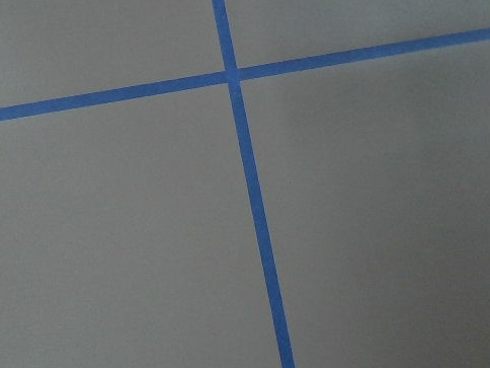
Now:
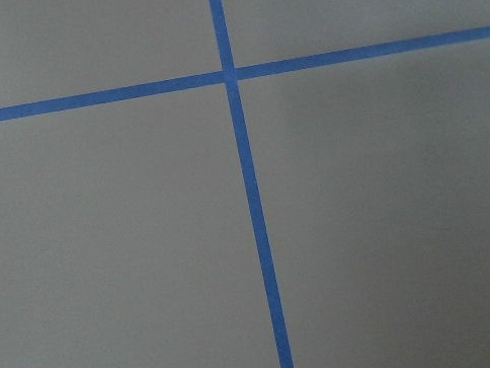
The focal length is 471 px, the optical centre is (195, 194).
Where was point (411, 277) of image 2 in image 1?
[413, 279]
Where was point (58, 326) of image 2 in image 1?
[59, 327]
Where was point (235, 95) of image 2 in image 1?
[237, 96]
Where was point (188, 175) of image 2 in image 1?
[190, 176]
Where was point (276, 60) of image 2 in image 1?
[279, 60]
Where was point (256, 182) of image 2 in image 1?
[258, 183]
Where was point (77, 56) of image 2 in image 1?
[79, 55]
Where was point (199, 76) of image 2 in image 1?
[202, 76]
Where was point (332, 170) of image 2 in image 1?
[334, 171]
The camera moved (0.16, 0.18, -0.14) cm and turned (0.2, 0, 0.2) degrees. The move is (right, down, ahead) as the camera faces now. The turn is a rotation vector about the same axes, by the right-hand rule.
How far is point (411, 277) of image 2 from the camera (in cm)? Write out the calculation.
In image 1: (413, 279)
Lens distortion: small
Without the rotation = (413, 279) rotated by (-0.2, 0, -0.2) degrees = (413, 280)
Parallax in y = 280 - 277 = 3 px, too small to triangulate
Depth ~ 38.0 cm
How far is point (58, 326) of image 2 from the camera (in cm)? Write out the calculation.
In image 1: (59, 327)
Lens distortion: small
Without the rotation = (59, 327) rotated by (-0.2, 0, -0.2) degrees = (59, 329)
Parallax in y = 329 - 326 = 3 px, too small to triangulate
Depth ~ 36.6 cm
